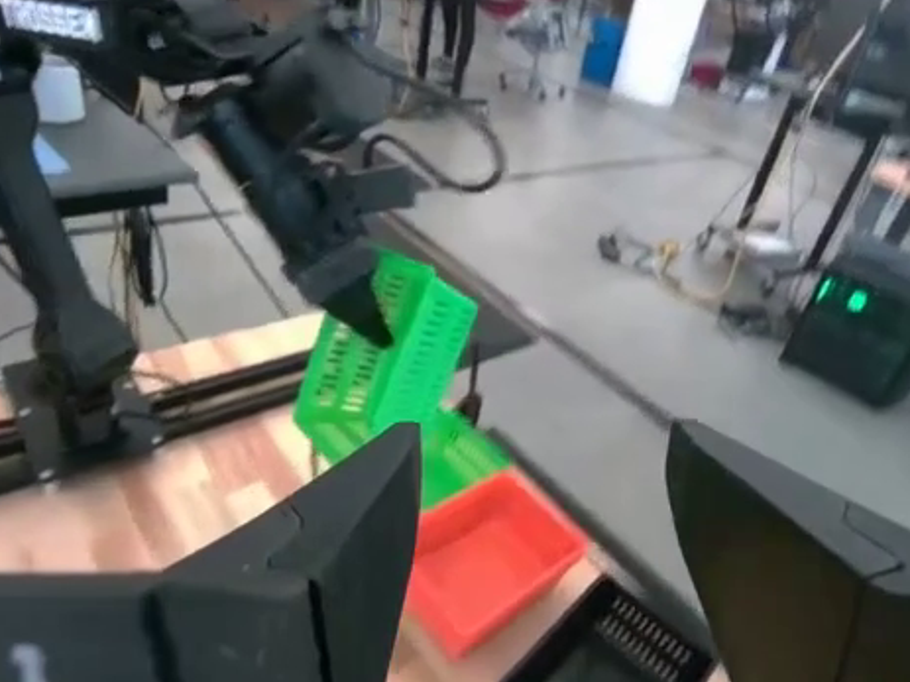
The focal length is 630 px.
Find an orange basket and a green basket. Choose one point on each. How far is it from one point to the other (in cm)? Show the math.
Orange basket: at (502, 545), depth: about 63.9 cm
Green basket: at (370, 388), depth: about 48.9 cm
Gap across the image: about 20.2 cm
Depth gap = 63.9 - 48.9 = 15.0 cm
Straight-line distance = sqrt(gap across the image^2 + depth gap^2) = sqrt(20.2^2 + 15.0^2) = 25.2 cm
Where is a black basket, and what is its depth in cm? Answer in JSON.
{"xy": [610, 649], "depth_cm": 57.2}
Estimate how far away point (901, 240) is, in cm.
327.9
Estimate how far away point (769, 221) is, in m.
3.998
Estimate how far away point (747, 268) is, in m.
3.793
